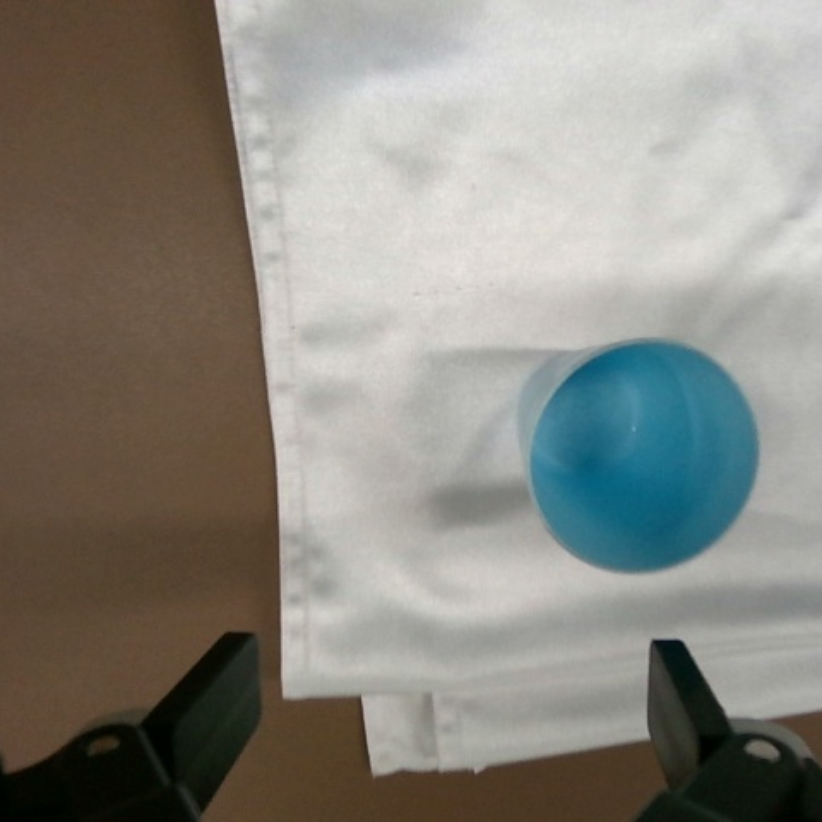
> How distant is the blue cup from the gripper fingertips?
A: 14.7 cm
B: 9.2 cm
A
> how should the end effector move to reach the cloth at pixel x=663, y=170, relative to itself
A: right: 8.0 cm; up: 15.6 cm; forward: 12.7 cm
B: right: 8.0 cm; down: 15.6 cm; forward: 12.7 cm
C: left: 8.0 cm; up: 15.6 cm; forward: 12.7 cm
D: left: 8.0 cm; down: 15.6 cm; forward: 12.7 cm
A
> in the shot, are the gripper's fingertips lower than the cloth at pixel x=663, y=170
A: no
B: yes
B
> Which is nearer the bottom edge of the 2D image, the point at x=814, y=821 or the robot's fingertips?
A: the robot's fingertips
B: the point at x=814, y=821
B
